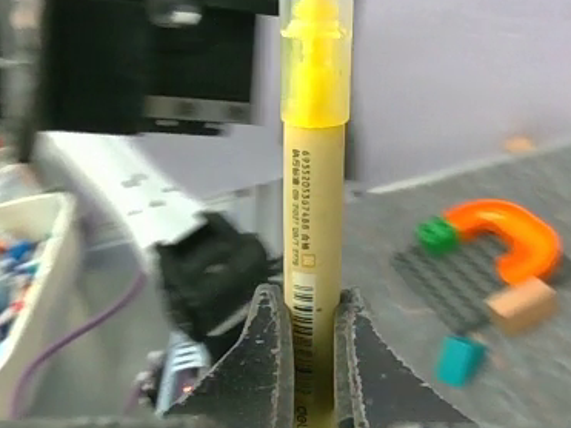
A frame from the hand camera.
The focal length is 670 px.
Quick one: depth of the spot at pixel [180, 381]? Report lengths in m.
about 0.614 meters
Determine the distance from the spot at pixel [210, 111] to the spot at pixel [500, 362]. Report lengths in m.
about 0.359 meters
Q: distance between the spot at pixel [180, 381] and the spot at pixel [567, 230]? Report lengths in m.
about 0.391 meters
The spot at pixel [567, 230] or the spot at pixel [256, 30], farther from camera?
the spot at pixel [567, 230]
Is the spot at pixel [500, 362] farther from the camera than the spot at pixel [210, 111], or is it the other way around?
the spot at pixel [500, 362]
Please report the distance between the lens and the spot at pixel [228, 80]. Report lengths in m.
about 0.269 meters
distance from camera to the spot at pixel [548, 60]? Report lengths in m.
about 0.762 meters
